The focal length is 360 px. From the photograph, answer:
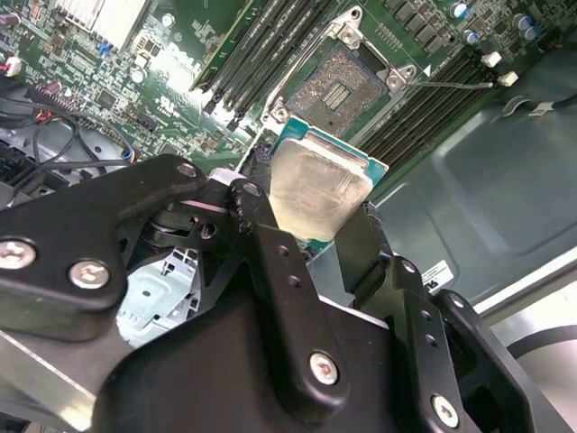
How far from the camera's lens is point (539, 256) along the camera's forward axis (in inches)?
6.65

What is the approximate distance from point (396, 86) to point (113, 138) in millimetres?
223

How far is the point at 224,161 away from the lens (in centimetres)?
29.8

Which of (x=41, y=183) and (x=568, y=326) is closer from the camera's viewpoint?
(x=41, y=183)

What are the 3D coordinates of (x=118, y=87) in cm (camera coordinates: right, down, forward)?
(-12.5, -9.4, 26.4)

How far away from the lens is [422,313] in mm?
94

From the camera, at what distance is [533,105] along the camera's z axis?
0.233 metres

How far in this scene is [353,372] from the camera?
0.240ft

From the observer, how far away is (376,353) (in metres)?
0.082

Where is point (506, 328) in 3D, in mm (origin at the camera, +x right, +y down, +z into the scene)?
(204, 106, 329)

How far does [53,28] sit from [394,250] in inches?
11.21

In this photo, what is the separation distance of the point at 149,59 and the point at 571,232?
0.274 metres

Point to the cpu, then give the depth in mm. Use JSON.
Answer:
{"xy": [317, 179], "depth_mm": 142}

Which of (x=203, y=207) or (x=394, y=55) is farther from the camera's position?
(x=394, y=55)

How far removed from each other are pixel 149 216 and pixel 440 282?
0.180m

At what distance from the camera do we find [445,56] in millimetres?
247

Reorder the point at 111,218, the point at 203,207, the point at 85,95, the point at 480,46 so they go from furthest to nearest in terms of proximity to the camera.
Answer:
the point at 85,95 > the point at 480,46 > the point at 203,207 > the point at 111,218

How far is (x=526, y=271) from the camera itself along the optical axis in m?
0.168
